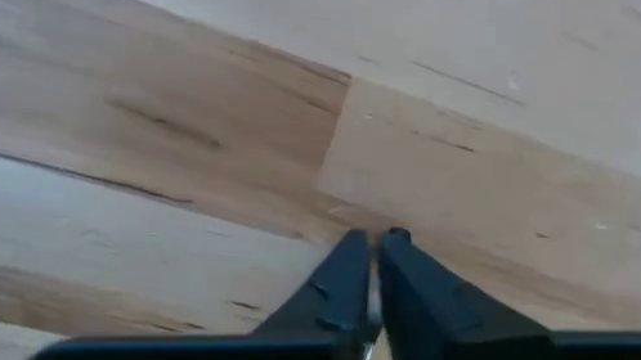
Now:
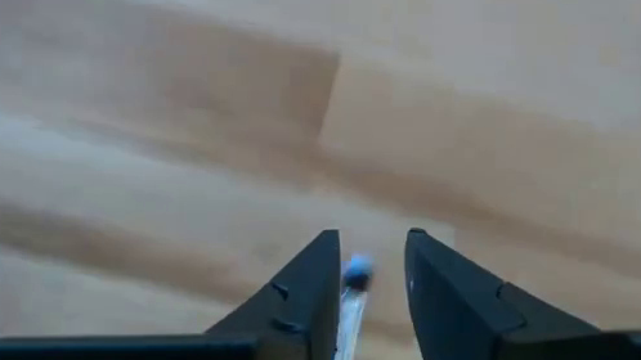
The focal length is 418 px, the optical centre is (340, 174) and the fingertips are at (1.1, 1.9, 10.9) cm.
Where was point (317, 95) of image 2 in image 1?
[317, 128]
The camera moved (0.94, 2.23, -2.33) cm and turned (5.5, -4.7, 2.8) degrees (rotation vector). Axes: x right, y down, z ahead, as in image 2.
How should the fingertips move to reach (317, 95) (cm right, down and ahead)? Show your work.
In image 1: (317, 128)
Lens distortion: small
Corrected for the turn = (317, 128) rotated by (-5.5, 4.7, -2.8) degrees = (350, 169)
Parallax in y = 169 - 95 = 74 px
Pixels from centre = 169 - 174 = -5 px
Depth = (focal length * move down - pixels from centre * move ahead) / parallax = (418 * 2.23 - (-5) * (-2.33)) / 74 = (932.14 - 11.65) / 74 = 920.49 / 74 = 12.4 cm
Right of the camera = (x - centre x) * depth / focal length = (317 - 340) * 12.4 / 418 = -0.7 cm
Down from the camera = (y - centre y) * depth / focal length = (95 - 174) * 12.4 / 418 = -2.3 cm
From the fingertips = (right, down, depth) - fingertips = (-0.7, -2.3, 12.4) - (1.1, 1.9, 10.9) = (-1.8, -4.2, 1.5) cm
If I closed now, would that point be between the fingertips? no
